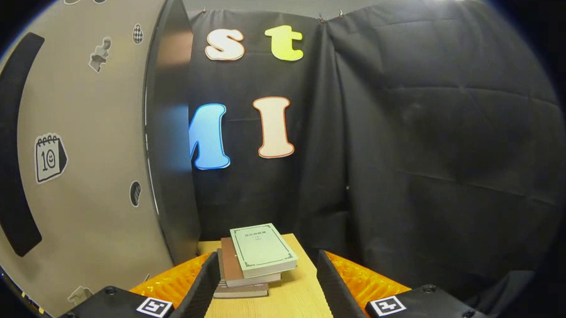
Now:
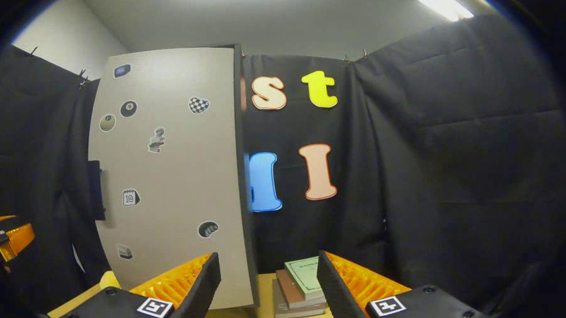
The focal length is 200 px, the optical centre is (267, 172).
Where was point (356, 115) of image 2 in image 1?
[323, 71]
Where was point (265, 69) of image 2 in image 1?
[225, 22]
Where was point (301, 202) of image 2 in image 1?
[253, 160]
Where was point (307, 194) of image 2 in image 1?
[260, 151]
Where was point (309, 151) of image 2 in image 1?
[264, 104]
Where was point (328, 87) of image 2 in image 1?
[294, 41]
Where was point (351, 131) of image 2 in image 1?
[316, 87]
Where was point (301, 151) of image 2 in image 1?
[256, 104]
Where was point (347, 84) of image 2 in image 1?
[317, 41]
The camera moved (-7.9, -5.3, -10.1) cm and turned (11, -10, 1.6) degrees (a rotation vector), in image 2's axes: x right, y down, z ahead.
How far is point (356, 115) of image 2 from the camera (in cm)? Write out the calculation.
In image 1: (323, 71)
Lens distortion: too large to triangulate
Depth ≈ 100.4 cm
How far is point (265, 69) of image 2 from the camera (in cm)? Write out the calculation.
In image 1: (225, 22)
Lens distortion: too large to triangulate
Depth ≈ 103.7 cm
